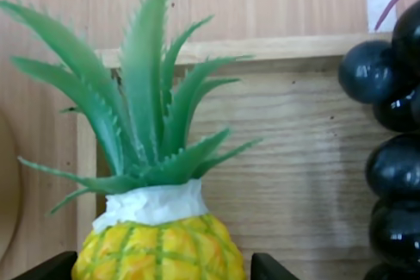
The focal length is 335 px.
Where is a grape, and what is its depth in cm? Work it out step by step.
Location: (417, 183)
Edge pixels: (402, 194), (407, 134)
Span in the image = √((407 − 402)² + (194 − 134)²) = 60 px
Physical span ≈ 1.9 cm
Depth = focal length × physical span / span in the image = 335 × 1.9 / 60 = 10.6 cm
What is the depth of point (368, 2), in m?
0.147
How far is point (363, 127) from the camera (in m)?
0.137
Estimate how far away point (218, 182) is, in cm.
14.3
